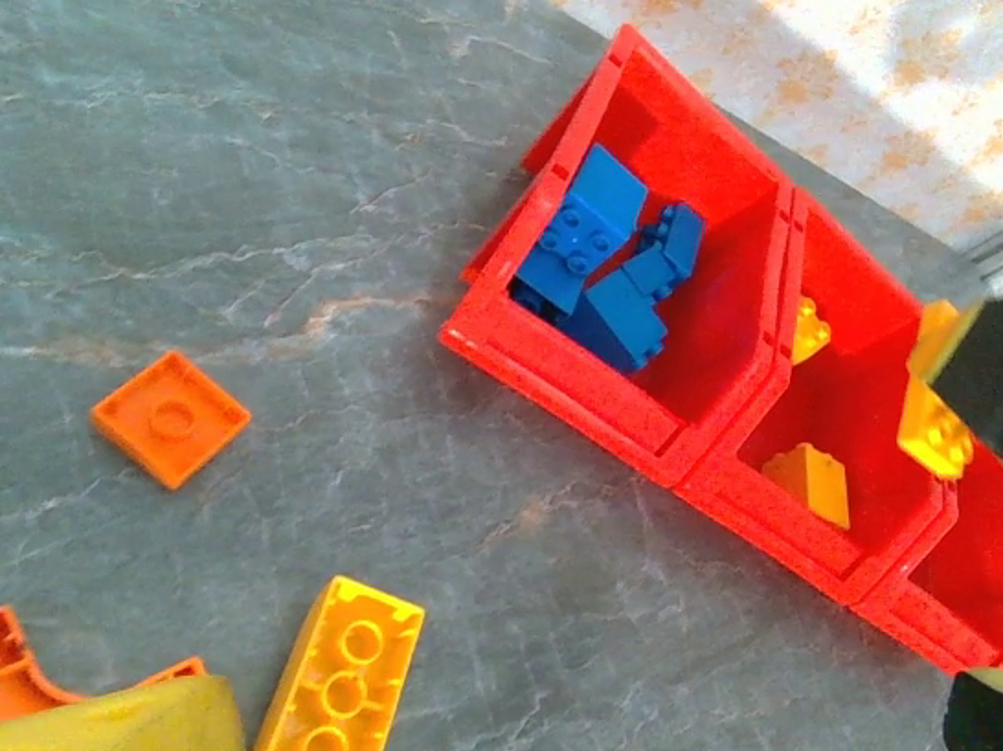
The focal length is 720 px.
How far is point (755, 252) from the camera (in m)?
0.351
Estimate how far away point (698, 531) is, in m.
0.355
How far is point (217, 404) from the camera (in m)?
0.232
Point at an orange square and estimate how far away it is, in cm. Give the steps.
Pixel: (169, 417)
Endpoints: (128, 382), (212, 455)
Apparent span = sqrt((212 - 128)^2 + (455 - 382)^2) = 111 px
Actual span: about 3.3 cm
Distance = focal length * actual span / apparent span = 720 * 3.3 / 111 = 21.4 cm
